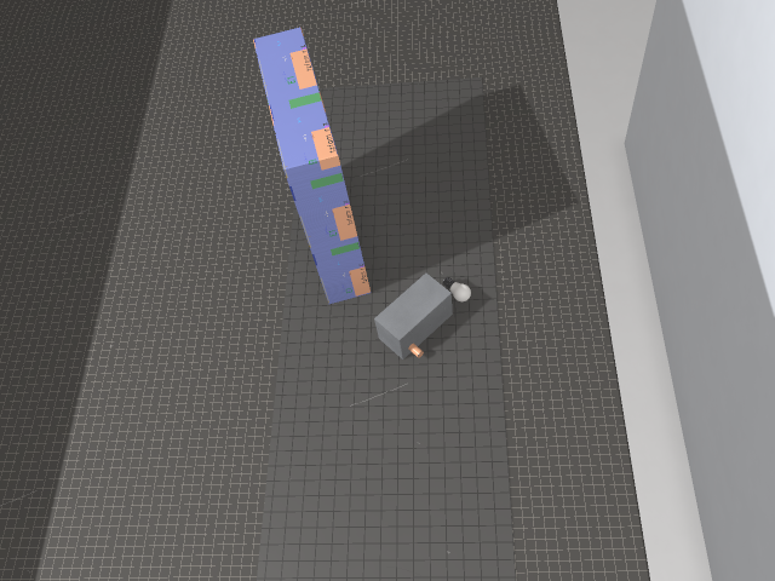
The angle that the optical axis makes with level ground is 58 deg.
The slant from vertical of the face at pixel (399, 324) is 90 deg.
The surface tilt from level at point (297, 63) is 0 deg.
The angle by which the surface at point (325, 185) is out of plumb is 0 deg.
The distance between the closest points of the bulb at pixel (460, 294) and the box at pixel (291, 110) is 8.4 centimetres.
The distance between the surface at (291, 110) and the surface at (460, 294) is 28.3 centimetres.
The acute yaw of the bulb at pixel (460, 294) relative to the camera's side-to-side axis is 44 deg.
